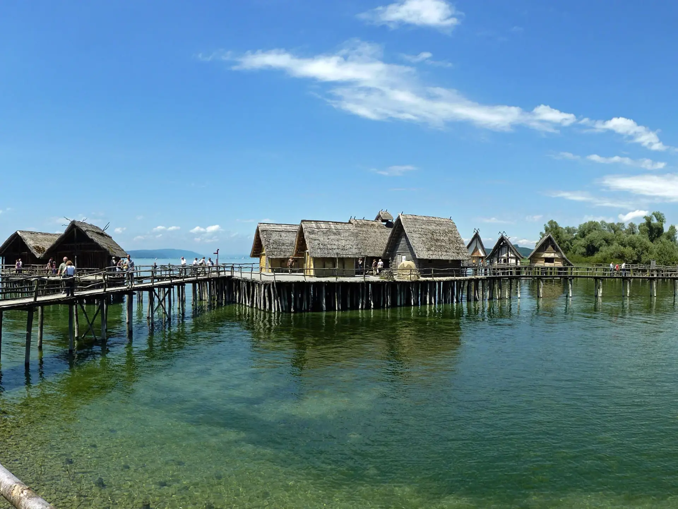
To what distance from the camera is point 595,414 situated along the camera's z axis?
14312 mm

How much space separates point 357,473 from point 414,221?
3325 cm

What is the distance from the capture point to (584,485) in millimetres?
10266

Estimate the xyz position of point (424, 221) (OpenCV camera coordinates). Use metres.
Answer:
(7.38, -2.86, 43.47)

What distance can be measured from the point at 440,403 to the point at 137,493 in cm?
885

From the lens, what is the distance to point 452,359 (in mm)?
21016

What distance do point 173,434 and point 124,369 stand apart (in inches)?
291

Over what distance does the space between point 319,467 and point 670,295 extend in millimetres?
50487

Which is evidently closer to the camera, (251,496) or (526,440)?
(251,496)

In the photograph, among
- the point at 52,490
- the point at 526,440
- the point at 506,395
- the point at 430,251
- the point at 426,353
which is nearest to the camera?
the point at 52,490

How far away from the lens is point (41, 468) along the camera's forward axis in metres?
10.6

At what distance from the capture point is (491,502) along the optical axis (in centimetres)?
964

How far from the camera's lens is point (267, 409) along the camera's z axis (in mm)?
14508

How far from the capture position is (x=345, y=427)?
13.1 m

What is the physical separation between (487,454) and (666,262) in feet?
247

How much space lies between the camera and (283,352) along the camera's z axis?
72.9 feet

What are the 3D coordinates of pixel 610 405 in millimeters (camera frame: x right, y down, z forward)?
(8204, 4547, 15156)

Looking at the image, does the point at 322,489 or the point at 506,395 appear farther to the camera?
the point at 506,395

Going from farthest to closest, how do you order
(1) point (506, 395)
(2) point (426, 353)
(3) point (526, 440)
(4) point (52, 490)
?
(2) point (426, 353), (1) point (506, 395), (3) point (526, 440), (4) point (52, 490)

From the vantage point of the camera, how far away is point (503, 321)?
32.6 meters

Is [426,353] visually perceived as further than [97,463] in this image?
Yes

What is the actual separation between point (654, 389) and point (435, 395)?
7525 millimetres

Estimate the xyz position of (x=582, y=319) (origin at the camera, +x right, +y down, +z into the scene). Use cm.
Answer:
(1598, 431, 3300)
